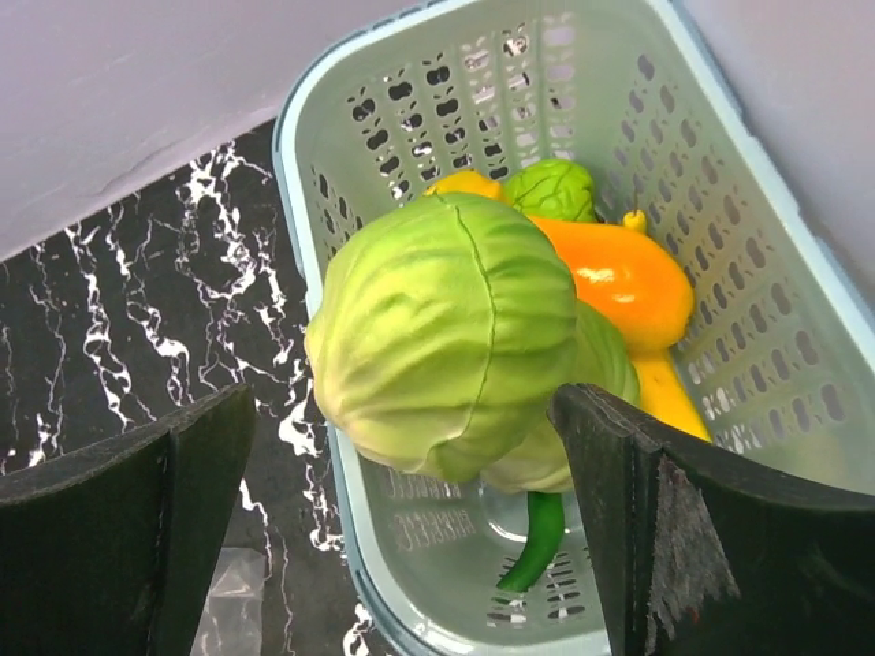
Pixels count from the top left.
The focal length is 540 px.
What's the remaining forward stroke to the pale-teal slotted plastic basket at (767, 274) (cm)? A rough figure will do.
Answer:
7
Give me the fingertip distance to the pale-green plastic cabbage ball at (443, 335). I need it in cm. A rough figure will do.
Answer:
2
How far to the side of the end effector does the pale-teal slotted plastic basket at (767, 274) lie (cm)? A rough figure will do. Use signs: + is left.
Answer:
-14
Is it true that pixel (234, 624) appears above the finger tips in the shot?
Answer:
no
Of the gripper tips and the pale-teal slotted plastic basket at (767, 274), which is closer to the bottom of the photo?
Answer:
the gripper tips
